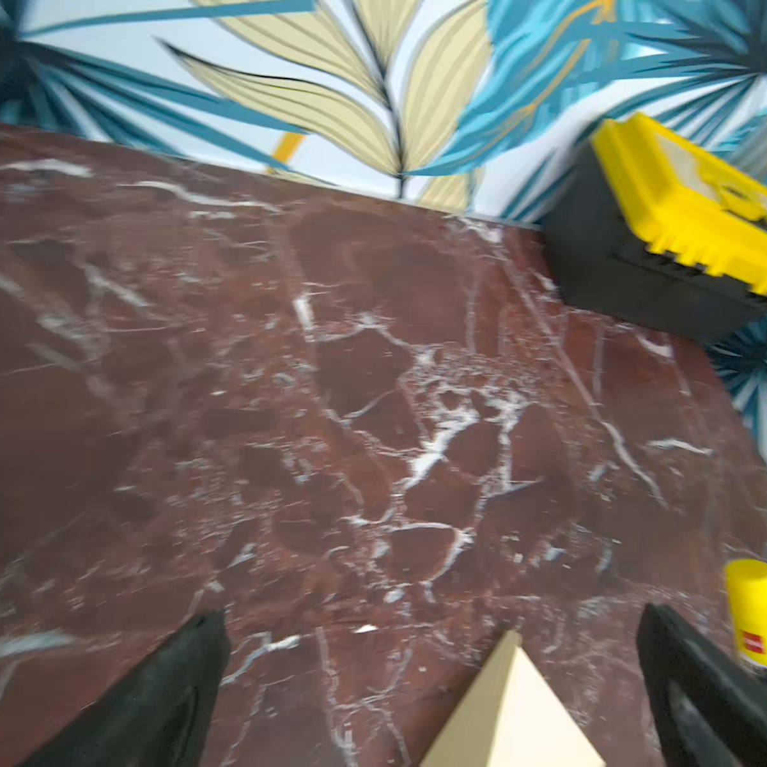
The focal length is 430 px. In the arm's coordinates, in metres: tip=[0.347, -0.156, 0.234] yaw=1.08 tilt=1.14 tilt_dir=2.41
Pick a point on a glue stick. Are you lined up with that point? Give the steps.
Glue stick: pixel (756, 607)
Going straight down, the gripper lands at: (258, 675)
Error right in the picture ≈ 0.228 m
Error up in the picture ≈ 0.027 m
Picture right, in the arm's axes = (cos(yaw), sin(yaw)) = (cos(1.08), sin(1.08)) = (0.471, 0.882)
Picture up, in the arm's axes = (-sin(yaw), cos(yaw)) = (-0.882, 0.471)
Move = error right * picture right + error up * picture up = 0.228 * (0.471, 0.882) + 0.027 * (-0.882, 0.471) = (0.084, 0.214) m
New position = tip + move = (0.347, -0.156) + (0.084, 0.214) = (0.431, 0.058) m
Distance to move = sqrt(0.084^2 + 0.214^2) = 0.230 m
Lined up (within 0.02 m)? 0.230 >= 0.02, so no
